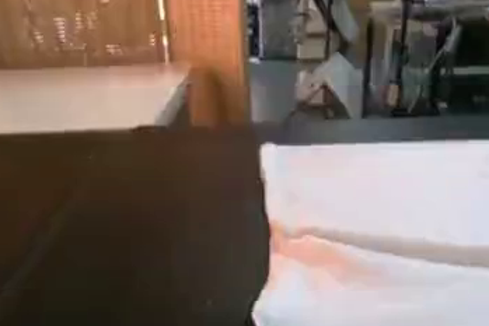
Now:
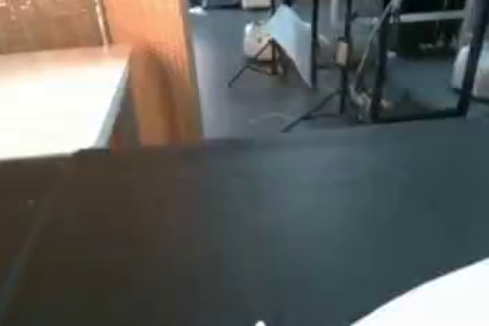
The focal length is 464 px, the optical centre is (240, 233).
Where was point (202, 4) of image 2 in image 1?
[259, 55]
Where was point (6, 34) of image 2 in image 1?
[81, 53]
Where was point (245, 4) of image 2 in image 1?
[300, 56]
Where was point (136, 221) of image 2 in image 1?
[185, 175]
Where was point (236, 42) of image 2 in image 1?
[289, 88]
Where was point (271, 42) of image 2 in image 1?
[323, 87]
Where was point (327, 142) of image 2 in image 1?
[368, 128]
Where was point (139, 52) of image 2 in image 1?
[198, 71]
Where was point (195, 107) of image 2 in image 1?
[246, 119]
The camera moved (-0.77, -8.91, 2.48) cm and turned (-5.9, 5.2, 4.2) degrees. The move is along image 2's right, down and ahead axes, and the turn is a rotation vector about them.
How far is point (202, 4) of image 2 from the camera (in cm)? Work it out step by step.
Match in image 1: (259, 55)
Lens distortion: small
Corrected for the turn = (259, 55) rotated by (5.9, -5.2, -4.2) degrees = (201, -2)
Disparity in y = -2 - 4 = -6 px, too small to triangulate
Estimated depth ≈ 602.3 cm
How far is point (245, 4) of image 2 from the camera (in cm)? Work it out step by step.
Match in image 1: (300, 56)
Lens distortion: small
Corrected for the turn = (300, 56) rotated by (5.9, -5.2, -4.2) degrees = (244, -2)
Disparity in y = -2 - 4 = -6 px, too small to triangulate
Estimated depth ≈ 550.2 cm
